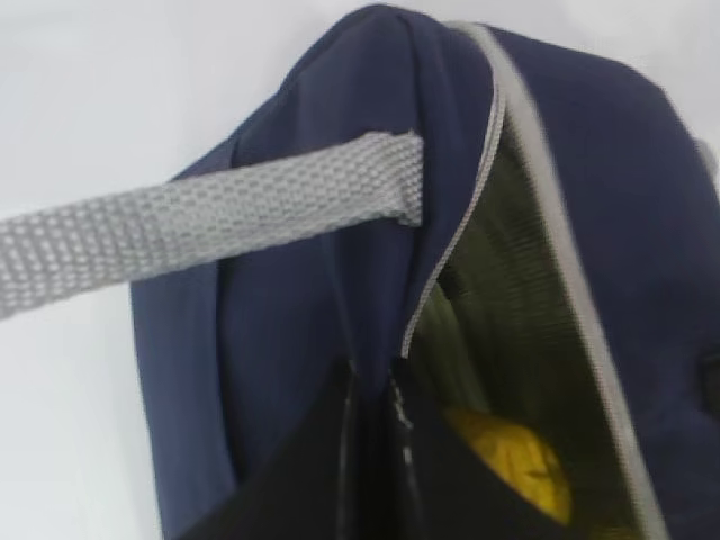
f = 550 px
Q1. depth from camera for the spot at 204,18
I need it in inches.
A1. Depth: 14.8 inches.

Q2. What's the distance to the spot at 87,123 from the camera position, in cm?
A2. I'd estimate 33.5 centimetres.

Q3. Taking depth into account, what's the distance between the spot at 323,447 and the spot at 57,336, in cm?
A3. I'd say 26.7 centimetres.

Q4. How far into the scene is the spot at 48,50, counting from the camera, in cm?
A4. It's 34.1 centimetres away.

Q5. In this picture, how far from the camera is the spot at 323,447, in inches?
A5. About 3.2 inches from the camera.

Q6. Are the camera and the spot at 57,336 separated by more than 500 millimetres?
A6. no

